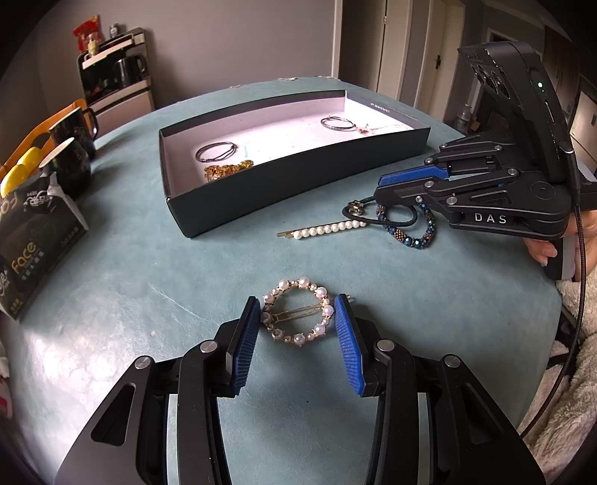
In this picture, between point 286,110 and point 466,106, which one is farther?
point 466,106

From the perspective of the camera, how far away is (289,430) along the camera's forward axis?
0.282 feet

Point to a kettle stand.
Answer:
(119, 75)

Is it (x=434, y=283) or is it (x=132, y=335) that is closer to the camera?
(x=132, y=335)

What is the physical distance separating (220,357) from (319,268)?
3.53 inches

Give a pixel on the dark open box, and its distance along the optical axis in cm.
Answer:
(298, 186), 18.6 cm

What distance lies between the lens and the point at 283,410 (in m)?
0.09

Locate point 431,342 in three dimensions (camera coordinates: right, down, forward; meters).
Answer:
(0.080, 0.057, 0.113)

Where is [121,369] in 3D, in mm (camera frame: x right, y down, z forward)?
(-110, 76, 96)

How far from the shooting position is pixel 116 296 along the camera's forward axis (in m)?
0.13

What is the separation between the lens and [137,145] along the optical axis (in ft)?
0.95

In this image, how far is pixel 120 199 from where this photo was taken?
0.650ft

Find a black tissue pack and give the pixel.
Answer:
(29, 231)

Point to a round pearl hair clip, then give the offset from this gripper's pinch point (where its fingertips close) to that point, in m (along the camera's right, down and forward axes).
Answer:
(297,311), offset (0.000, 0.002, -0.002)

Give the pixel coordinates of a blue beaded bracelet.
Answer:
[410,232]

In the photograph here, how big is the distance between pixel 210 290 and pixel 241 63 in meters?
1.54

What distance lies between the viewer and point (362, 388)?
0.06 metres

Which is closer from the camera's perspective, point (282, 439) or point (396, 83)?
point (282, 439)

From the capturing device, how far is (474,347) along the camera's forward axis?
0.349 ft

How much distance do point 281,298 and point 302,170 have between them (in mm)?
100

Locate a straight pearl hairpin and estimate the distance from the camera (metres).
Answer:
(324, 228), 0.164 metres

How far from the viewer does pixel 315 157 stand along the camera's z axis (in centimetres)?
17.0

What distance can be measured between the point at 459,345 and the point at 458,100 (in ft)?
12.90
